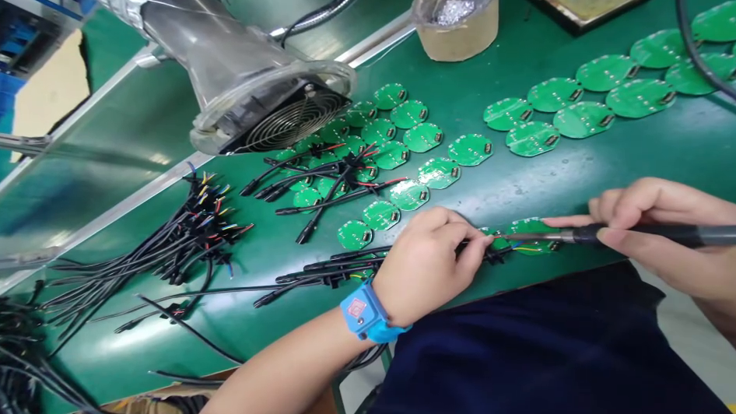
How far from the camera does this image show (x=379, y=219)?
0.917 ft

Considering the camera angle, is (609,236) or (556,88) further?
(556,88)

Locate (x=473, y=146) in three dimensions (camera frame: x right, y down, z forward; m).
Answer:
(0.110, -0.084, 0.237)

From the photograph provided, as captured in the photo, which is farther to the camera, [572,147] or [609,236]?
[572,147]

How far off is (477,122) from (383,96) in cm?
12.6

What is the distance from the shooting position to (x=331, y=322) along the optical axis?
22.1cm

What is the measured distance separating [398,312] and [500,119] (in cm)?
24.7

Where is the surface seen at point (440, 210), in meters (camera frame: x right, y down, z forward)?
(0.063, 0.004, 0.204)

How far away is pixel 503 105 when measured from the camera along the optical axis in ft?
0.739

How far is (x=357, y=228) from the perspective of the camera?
0.292m

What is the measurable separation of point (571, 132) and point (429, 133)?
134mm

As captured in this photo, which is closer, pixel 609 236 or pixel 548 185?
pixel 609 236

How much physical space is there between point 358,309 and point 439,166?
0.189 metres

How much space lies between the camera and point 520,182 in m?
0.217

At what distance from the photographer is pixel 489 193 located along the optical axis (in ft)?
0.754

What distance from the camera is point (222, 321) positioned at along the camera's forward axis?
1.280ft

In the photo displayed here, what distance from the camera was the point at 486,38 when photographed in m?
0.228

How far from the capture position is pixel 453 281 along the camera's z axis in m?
0.180

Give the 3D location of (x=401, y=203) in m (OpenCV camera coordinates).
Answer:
(0.038, -0.006, 0.269)

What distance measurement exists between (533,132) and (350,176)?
0.197 m

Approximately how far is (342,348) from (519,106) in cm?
32.6
